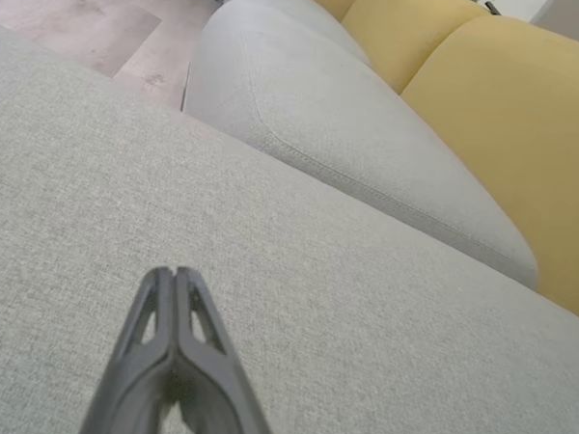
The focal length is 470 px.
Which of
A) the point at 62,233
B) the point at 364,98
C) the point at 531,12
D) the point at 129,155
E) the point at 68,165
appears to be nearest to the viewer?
the point at 62,233

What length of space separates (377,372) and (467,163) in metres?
1.051

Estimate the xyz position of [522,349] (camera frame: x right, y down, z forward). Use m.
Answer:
(0.164, 0.096, 0.380)

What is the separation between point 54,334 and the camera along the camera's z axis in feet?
0.527

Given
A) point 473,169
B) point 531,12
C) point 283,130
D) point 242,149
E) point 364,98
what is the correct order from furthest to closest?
1. point 531,12
2. point 473,169
3. point 364,98
4. point 283,130
5. point 242,149

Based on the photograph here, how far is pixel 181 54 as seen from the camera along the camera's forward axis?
1.913 m

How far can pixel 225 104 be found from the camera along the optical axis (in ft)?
2.597

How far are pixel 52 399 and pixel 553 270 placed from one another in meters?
0.900

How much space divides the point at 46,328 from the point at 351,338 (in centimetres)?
16.3

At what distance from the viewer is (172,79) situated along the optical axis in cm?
161.1

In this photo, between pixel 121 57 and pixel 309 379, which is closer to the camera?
pixel 309 379

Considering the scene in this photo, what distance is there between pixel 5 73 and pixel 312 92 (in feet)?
1.894

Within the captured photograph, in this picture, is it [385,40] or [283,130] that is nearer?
[283,130]

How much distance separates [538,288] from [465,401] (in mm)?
685

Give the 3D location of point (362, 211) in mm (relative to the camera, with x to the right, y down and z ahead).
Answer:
(63, -4, 456)

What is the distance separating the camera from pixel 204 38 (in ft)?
4.577

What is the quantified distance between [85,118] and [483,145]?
42.43 inches

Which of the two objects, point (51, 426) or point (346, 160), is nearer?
point (51, 426)

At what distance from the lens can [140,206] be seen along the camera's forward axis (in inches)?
9.83

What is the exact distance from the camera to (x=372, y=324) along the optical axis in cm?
28.8

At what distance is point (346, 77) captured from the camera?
1058 millimetres

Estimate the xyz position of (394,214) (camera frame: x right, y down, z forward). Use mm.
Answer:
(141, -2, 716)

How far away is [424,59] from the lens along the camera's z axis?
173.8 cm
